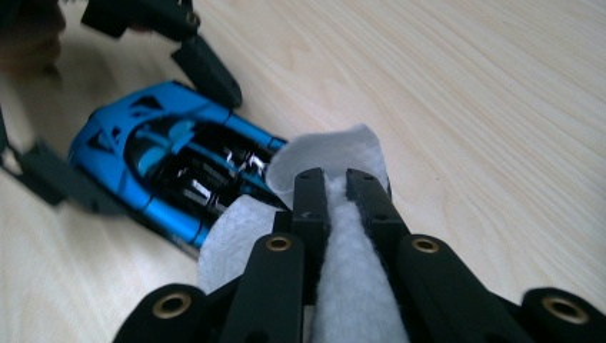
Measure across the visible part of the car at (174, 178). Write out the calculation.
Physical size ≈ 6.2 cm
Opposite edges: (149, 224), (215, 105)
Size in the image = √((215 − 149)² + (224 − 105)²) = 136 px
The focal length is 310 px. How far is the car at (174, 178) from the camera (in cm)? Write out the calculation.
Depth = focal length × physical size / size in the image = 310 × 6.2 / 136 = 14.1 cm
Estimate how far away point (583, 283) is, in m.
0.145
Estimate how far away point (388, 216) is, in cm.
7.7
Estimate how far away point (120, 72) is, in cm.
19.0
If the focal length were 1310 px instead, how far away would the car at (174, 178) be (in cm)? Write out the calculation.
Depth = focal length × physical size / size in the image = 1310 × 6.2 / 136 = 59.7 cm
